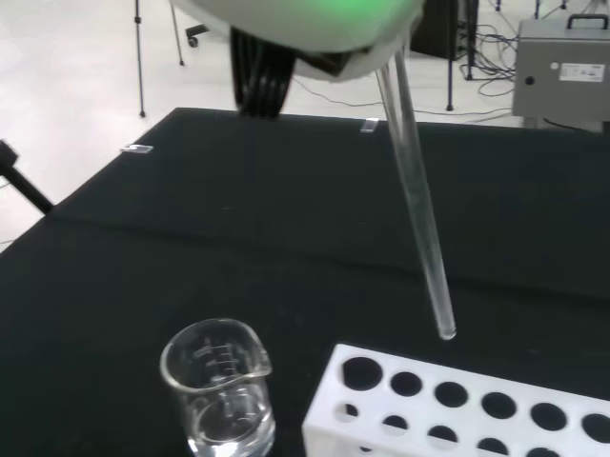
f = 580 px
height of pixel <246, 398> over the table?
Roughly 0.065 m
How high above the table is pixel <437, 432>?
Roughly 0.084 m
